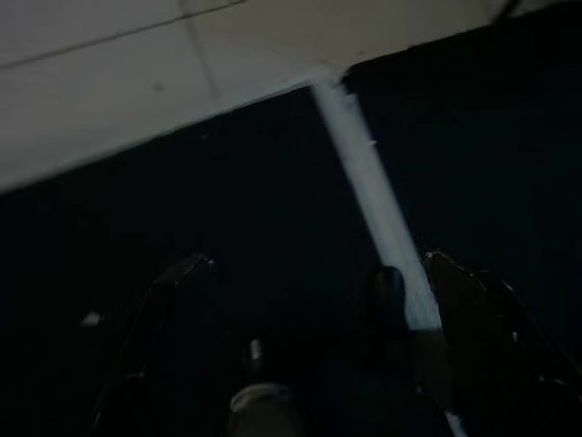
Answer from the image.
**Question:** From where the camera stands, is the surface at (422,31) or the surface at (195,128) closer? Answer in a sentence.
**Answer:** In the depth comparison of the surface at (422,31) and the surface at (195,128), the closer one is the surface at (195,128).

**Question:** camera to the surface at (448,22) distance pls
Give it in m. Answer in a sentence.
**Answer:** The image puts the surface at (448,22) at a depth of 0.819 m.

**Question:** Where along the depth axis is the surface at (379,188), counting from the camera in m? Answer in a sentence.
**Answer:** The distance between the lens and the surface at (379,188) is 0.694 m.

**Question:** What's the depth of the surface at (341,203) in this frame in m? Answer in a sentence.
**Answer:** From the lens, the surface at (341,203) is about 0.670 m away.

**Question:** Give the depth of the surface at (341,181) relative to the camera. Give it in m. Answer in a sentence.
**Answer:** Seen from the camera, the surface at (341,181) lies at a depth of 0.676 m.

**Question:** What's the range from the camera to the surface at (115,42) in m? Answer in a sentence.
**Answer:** The scene depth at the surface at (115,42) is 0.678 m.

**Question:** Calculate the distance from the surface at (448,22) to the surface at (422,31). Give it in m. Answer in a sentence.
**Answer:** The vector from the surface at (448,22) to the surface at (422,31) has a length of 0.078 m.

